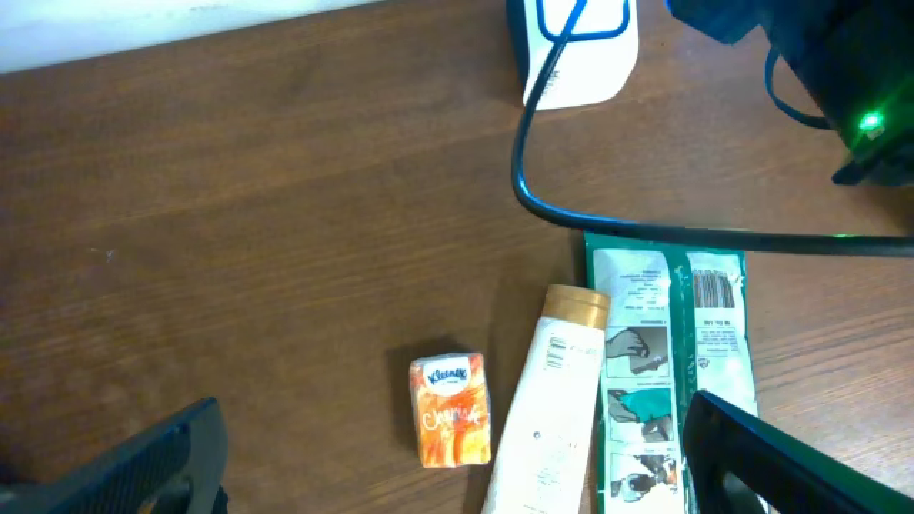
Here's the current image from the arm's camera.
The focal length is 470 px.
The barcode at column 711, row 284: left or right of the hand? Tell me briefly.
right
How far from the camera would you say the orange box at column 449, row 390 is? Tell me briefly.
The depth is 0.336m.
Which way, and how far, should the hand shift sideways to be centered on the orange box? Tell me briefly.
That's 0.007m to the left.
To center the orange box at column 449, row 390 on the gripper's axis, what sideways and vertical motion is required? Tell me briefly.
Go 0.007m to the left and 0.162m down.
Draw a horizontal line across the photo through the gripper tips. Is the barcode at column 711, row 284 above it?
Yes.
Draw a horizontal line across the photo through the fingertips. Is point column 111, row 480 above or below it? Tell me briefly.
In the photo, point column 111, row 480 is below the fingertips.
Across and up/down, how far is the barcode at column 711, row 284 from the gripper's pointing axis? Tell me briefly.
Move the gripper 0.207m to the right and 0.113m down.
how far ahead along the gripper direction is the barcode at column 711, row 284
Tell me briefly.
That'd be 0.259m.
